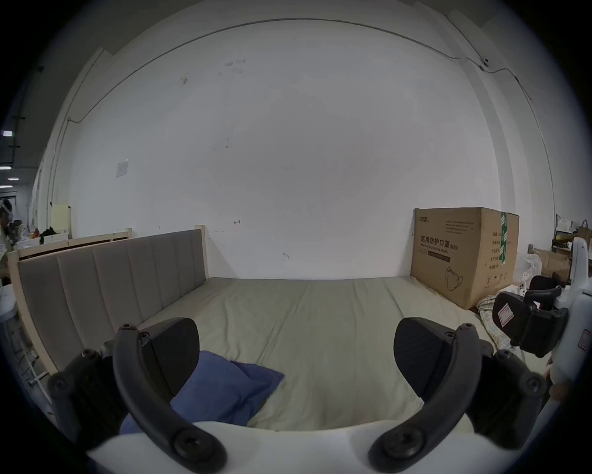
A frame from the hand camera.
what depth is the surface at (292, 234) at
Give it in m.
1.128 m

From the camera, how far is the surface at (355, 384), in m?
0.327 m

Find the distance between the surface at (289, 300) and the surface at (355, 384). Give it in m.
0.547 m

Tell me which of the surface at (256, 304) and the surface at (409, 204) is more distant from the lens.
the surface at (409, 204)

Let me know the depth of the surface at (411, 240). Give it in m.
1.109 m

